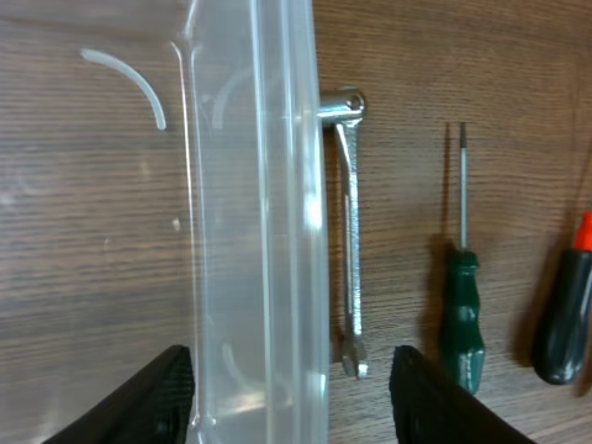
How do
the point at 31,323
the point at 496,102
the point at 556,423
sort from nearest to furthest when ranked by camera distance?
the point at 31,323
the point at 496,102
the point at 556,423

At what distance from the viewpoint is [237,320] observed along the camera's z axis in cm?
17.2

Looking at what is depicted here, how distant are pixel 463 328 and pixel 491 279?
4.0 cm

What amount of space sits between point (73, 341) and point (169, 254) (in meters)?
0.048

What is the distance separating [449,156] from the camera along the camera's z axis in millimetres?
204

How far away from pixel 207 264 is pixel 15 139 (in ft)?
0.276

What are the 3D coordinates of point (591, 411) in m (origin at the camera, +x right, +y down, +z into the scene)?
(0.185, 0.119, 0.248)

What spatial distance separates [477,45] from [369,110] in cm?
7.4

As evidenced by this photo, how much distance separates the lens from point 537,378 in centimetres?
23.2

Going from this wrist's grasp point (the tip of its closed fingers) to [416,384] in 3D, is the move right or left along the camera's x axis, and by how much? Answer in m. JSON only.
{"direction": "right", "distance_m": 0.024}

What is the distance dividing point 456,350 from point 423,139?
104 mm

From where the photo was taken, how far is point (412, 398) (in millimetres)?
79

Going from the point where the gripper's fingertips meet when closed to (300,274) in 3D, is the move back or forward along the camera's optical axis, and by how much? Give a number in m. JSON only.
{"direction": "forward", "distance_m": 0.067}

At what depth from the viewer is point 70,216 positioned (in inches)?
5.94

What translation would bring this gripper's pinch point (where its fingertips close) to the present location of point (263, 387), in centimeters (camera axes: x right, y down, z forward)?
(-1.4, 4.0, 8.4)

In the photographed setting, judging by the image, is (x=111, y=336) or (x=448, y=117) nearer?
(x=111, y=336)

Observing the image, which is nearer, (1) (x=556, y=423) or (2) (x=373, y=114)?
(2) (x=373, y=114)

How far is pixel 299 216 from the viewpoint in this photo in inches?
6.06

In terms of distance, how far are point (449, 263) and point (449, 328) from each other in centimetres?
3.2

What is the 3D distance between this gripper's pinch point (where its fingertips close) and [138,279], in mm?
90

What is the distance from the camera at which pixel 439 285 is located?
0.676 feet

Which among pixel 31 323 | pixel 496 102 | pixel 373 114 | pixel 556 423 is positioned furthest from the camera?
pixel 556 423

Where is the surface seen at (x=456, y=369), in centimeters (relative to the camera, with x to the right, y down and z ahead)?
(7.8, 7.2, 19.3)

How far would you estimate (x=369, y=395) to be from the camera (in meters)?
0.196

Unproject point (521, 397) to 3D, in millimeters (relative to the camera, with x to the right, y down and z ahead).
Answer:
(130, 101, 229)

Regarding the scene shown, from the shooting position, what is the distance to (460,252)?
7.75 inches
